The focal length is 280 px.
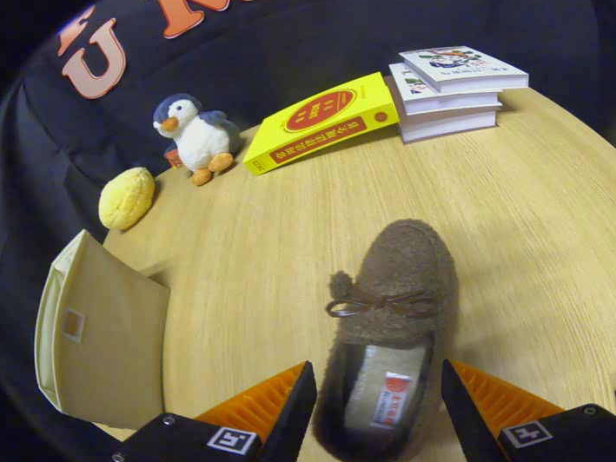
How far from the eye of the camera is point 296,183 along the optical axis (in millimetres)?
437

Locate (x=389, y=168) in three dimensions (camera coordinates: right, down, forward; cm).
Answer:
(10.8, -10.1, 37.1)

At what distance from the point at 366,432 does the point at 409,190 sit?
29.7 cm

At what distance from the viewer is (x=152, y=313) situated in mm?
356

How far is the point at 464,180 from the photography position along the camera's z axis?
0.985ft

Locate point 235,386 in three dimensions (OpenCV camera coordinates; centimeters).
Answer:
(-9.0, 18.7, 26.2)

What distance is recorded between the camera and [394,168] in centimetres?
36.7

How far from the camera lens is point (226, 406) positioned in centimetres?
9.6

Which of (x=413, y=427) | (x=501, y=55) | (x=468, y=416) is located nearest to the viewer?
(x=468, y=416)

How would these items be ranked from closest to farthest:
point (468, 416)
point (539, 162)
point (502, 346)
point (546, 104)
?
point (468, 416) → point (502, 346) → point (539, 162) → point (546, 104)

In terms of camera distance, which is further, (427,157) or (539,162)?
(427,157)

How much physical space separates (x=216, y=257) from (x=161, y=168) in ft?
2.614

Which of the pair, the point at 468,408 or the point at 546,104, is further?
the point at 546,104

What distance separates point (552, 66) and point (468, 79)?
0.442m

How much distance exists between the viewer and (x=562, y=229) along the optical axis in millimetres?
202

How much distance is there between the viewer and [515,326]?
6.96 inches

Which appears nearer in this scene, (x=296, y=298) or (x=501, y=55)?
(x=296, y=298)

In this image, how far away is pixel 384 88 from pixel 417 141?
0.413 feet

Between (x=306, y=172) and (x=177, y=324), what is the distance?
0.326m

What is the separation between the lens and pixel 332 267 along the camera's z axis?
309mm

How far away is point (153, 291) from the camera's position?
37.7cm

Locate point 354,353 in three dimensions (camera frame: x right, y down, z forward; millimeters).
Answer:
(24, 81, 149)

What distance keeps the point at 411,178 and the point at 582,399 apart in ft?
1.123
